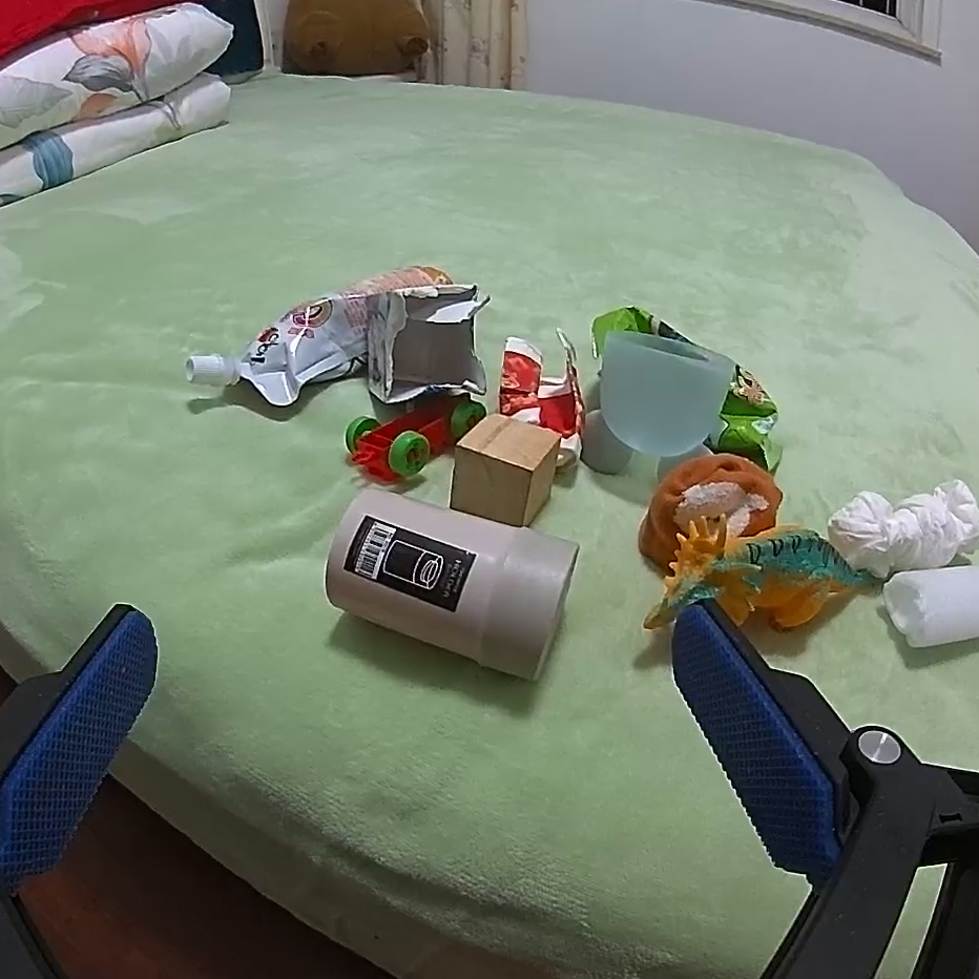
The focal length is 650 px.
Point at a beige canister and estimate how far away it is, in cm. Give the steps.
Pixel: (448, 582)
Edges: (333, 539), (561, 615)
Size in the image = √((561 - 333)² + (615 - 539)²) = 240 px
Actual size ≈ 8.1 cm
Depth = focal length · actual size / size in the image = 650 · 8.1 / 240 = 21.9 cm
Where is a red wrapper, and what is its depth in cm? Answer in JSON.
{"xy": [532, 393], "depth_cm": 32.4}
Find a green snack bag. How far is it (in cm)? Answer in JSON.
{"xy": [751, 408], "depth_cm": 27.8}
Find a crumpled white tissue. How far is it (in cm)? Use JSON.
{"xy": [907, 522], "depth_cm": 23.0}
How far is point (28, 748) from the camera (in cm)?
6.7
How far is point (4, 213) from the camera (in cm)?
82.4
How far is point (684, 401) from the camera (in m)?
0.28
